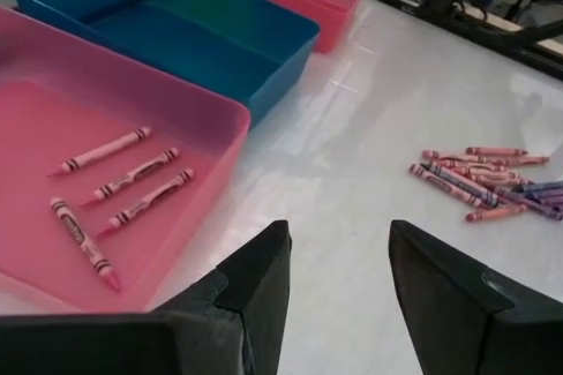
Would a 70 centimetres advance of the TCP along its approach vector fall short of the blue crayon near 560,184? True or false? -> False
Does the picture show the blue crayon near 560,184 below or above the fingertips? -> Above
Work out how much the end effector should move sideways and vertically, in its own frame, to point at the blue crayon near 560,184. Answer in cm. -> Right: 28.9 centimetres and down: 10.5 centimetres
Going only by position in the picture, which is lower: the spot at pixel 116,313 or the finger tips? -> The spot at pixel 116,313
